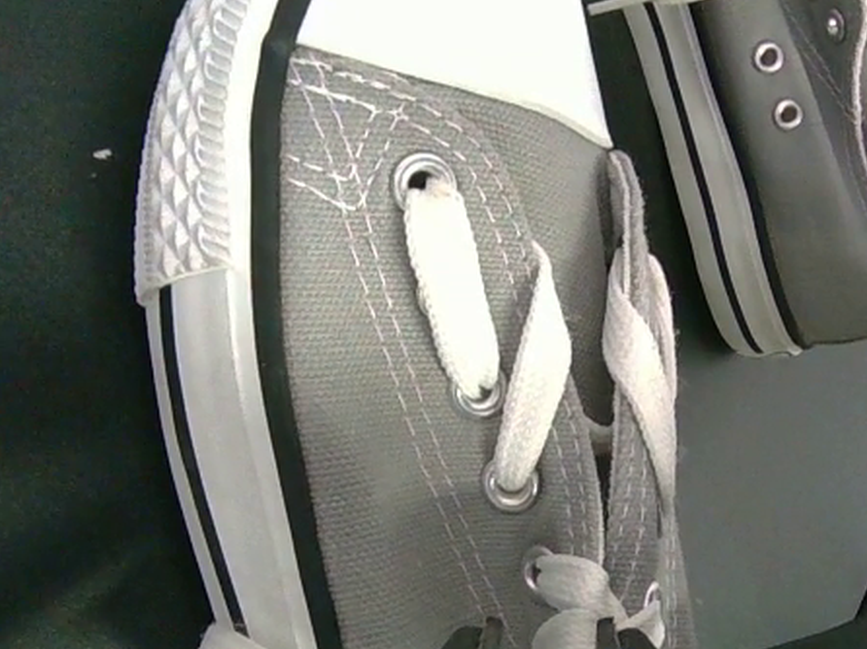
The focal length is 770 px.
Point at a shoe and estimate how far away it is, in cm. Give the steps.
Pixel: (407, 358)
Opposite edges: (156, 386), (674, 353)
Size in pixels = sqrt((674 - 156)^2 + (386 - 353)^2) = 519 px
Actual size ≈ 8.2 cm
Depth = focal length * actual size / size in pixels = 770 * 8.2 / 519 = 12.2 cm
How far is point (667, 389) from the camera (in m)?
0.126
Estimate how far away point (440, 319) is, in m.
0.114
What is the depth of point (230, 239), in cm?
10.4
